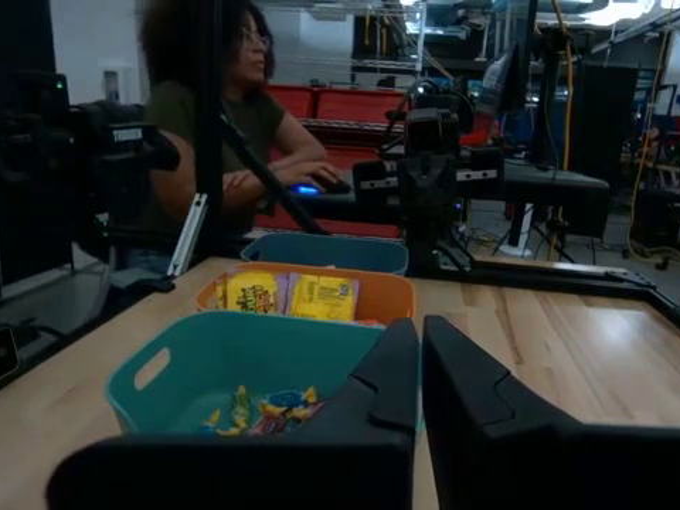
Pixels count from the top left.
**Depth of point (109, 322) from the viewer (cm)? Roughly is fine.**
about 55 cm

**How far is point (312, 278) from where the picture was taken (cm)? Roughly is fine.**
about 52 cm

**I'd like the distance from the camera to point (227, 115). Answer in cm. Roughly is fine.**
about 75 cm

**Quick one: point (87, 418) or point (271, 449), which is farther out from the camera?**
point (87, 418)

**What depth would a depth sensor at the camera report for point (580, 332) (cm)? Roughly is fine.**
about 58 cm

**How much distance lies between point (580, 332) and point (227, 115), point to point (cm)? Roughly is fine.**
about 62 cm

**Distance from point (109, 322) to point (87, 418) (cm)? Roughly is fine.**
about 19 cm

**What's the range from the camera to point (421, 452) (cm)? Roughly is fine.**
about 35 cm

